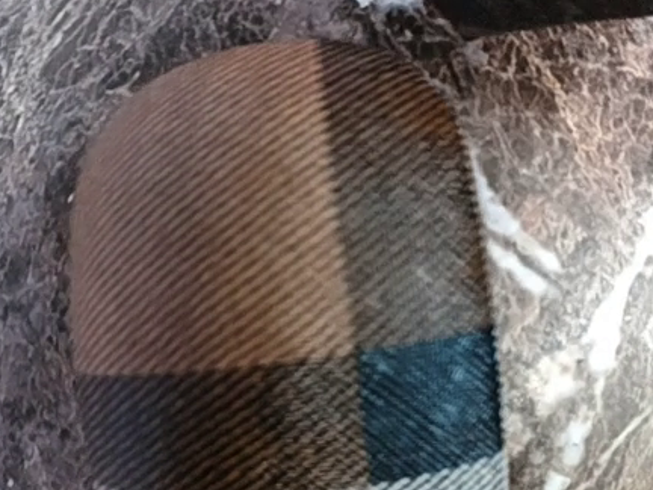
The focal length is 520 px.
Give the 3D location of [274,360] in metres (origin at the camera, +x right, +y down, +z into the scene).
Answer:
(-0.006, 0.013, 0.058)

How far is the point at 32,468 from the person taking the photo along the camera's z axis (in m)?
0.105

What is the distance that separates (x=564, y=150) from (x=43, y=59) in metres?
0.120

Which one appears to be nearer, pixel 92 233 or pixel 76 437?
pixel 92 233

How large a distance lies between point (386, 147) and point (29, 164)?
0.089 metres

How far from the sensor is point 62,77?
0.353 feet

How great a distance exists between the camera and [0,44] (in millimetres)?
110

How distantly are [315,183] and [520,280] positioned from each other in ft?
0.176

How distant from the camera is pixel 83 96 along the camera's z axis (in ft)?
0.350

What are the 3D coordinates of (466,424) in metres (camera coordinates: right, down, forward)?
(0.018, 0.022, 0.062)

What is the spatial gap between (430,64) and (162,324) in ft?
0.239

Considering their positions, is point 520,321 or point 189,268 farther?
point 520,321

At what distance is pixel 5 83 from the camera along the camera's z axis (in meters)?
0.109

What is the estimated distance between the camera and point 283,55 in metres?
0.068

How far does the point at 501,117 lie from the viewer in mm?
97

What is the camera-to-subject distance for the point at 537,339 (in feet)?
0.310

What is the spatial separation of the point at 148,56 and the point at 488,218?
8.0 cm

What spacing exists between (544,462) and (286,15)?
0.107 metres

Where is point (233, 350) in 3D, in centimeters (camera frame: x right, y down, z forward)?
(-1.1, 1.2, 5.8)

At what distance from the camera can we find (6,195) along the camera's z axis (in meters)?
0.108

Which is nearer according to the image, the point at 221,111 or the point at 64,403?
the point at 221,111
